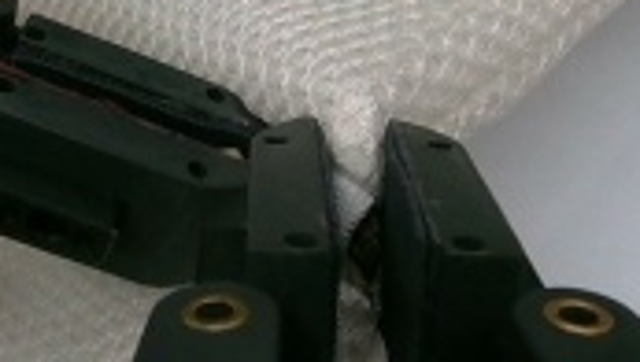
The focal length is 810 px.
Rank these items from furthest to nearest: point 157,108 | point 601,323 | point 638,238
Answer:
point 638,238
point 157,108
point 601,323

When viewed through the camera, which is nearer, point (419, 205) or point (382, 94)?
point (419, 205)

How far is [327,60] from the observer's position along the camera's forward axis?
0.380ft

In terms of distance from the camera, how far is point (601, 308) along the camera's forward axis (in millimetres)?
71

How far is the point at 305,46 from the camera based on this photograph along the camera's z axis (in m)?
0.120

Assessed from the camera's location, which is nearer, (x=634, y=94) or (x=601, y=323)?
(x=601, y=323)

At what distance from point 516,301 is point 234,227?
0.031 m

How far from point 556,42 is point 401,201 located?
7.1 cm

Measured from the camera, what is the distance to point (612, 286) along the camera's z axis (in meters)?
0.161

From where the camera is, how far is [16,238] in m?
0.091

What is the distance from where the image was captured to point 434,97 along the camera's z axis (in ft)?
0.393

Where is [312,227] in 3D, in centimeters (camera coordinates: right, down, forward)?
(-0.1, 0.5, 8.1)

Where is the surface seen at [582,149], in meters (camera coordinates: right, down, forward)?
(0.058, -0.007, 0.180)

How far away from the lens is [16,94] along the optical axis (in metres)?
0.087

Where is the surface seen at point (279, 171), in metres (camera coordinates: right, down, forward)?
(-0.005, -0.001, 0.092)

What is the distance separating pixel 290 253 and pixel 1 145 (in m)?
0.035

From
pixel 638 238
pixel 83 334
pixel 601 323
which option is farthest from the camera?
pixel 638 238

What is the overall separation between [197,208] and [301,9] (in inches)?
2.20

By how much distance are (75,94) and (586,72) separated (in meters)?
0.137

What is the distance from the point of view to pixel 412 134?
100 millimetres

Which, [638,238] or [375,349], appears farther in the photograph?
[638,238]

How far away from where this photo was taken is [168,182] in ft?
0.290

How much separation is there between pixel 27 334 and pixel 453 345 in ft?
0.270
